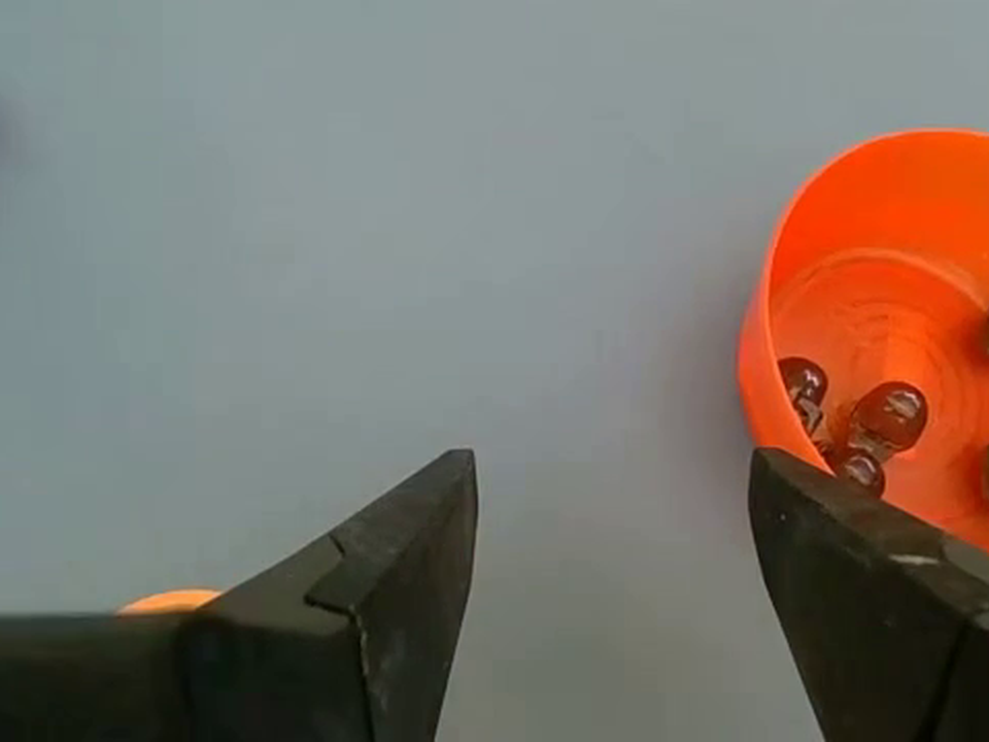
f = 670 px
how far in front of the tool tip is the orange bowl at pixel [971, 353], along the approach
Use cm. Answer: 9.6 cm
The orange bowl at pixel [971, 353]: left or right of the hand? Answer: Right
